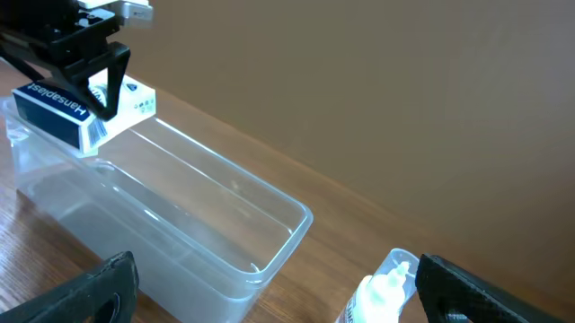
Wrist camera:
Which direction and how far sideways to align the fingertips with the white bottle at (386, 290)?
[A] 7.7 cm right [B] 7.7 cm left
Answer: A
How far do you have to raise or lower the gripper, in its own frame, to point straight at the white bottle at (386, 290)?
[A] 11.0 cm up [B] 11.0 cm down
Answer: B
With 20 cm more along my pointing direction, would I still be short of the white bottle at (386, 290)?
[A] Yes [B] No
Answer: B
